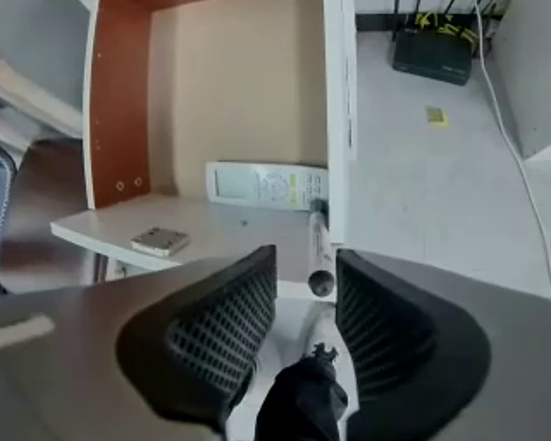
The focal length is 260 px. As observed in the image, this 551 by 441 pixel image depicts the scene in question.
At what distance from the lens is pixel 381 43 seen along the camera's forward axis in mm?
642

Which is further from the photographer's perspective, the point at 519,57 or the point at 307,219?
the point at 519,57

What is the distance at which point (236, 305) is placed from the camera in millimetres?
102

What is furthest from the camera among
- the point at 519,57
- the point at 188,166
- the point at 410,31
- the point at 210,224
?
the point at 410,31

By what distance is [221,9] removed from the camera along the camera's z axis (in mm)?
251

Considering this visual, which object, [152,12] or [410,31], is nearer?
[152,12]

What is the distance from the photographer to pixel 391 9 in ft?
1.81

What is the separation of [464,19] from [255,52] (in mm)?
766

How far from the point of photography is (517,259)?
0.56 m

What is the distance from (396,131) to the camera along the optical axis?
63.9 cm

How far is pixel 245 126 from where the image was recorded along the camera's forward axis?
294 millimetres

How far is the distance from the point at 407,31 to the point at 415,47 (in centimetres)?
6.6

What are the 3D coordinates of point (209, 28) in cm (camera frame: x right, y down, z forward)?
(-9.2, -23.3, 26.5)

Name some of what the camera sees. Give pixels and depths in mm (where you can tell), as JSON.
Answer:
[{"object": "white drawer", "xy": [109, 229], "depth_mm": 242}, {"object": "white marker pen", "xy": [319, 248]}]

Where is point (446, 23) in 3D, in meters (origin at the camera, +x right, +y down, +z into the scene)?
(0.536, -0.570, 0.537)

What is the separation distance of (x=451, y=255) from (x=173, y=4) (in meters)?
0.79

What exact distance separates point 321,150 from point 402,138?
48.3 cm

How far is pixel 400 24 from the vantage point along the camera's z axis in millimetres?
595
